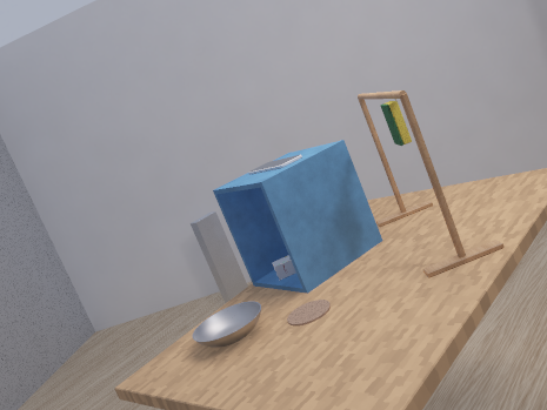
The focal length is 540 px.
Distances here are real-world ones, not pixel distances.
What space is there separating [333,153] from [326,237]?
0.680 ft

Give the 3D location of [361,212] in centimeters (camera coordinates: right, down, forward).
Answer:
(22.1, 1.8, 136.0)

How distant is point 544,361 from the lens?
210.5cm

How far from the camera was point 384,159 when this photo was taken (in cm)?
147.8

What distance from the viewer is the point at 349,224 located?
1337 mm

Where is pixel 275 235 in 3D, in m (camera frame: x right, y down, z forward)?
(0.007, 0.083, 1.492)

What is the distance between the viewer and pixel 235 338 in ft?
3.69

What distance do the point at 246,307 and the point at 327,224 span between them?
10.63 inches

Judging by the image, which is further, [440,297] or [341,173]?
[341,173]

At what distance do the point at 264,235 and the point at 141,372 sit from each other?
468 millimetres

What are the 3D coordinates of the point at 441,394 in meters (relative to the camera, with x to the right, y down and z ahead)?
(0.661, 0.743, 2.168)

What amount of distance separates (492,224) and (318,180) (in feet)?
1.32

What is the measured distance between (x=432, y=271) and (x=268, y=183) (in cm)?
39.6

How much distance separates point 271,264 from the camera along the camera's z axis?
1478mm

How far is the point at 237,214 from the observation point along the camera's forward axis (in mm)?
1430

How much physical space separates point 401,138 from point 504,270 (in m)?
0.32

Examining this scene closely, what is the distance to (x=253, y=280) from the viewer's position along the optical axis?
144.6 cm

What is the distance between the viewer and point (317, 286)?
1272 millimetres

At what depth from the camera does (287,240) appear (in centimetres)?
123.4
